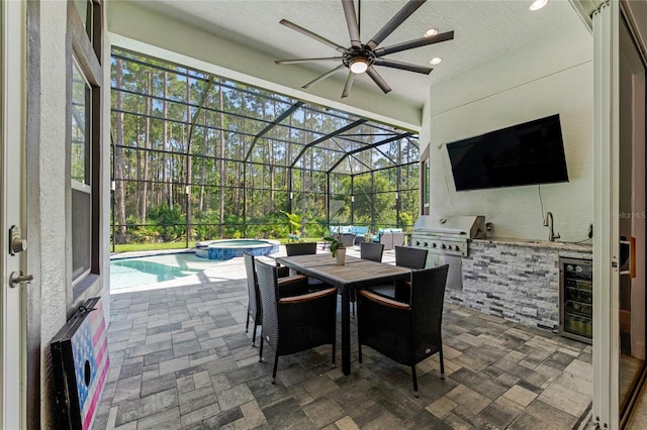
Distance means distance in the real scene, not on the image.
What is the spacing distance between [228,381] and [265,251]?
7243 millimetres

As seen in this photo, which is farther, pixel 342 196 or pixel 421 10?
pixel 342 196

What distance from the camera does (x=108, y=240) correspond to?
3209 mm

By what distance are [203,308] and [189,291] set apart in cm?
105

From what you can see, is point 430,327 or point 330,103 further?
point 330,103

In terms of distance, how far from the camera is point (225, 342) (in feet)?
9.23

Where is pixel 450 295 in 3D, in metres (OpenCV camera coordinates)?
(1.90, 1.21, 4.10)

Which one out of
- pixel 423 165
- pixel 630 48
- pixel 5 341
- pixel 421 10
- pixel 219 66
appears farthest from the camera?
pixel 423 165

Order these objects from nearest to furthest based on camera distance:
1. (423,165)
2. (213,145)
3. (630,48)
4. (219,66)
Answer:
(630,48) < (219,66) < (423,165) < (213,145)

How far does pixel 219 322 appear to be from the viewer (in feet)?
11.0

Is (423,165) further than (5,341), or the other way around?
(423,165)

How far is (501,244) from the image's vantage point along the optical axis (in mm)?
3490

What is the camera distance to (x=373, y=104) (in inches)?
216

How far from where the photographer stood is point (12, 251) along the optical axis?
99cm

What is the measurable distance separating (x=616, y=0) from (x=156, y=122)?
14.6 meters

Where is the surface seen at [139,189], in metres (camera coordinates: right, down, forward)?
(-8.67, -1.21, 12.82)

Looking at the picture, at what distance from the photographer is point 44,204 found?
1.30 meters

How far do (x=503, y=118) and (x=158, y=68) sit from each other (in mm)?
6060

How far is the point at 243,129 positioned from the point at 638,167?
10373mm

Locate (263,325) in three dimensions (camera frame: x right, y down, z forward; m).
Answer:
(-0.53, 0.98, 2.42)

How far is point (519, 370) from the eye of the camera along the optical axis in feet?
7.52

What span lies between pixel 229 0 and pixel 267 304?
333 centimetres

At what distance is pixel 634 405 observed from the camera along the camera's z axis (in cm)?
191
